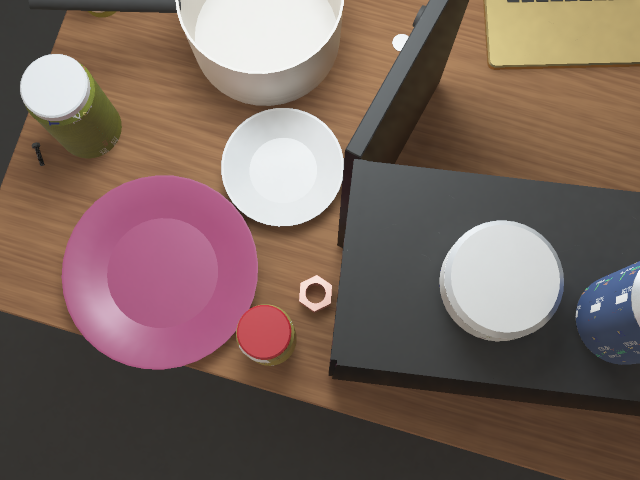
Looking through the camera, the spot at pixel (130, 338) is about 40 in away.
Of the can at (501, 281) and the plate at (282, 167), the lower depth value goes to the can.
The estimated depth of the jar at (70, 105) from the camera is 36 in.
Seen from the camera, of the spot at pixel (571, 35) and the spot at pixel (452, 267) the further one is the spot at pixel (571, 35).
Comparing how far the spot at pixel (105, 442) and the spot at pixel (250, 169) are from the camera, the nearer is the spot at pixel (250, 169).
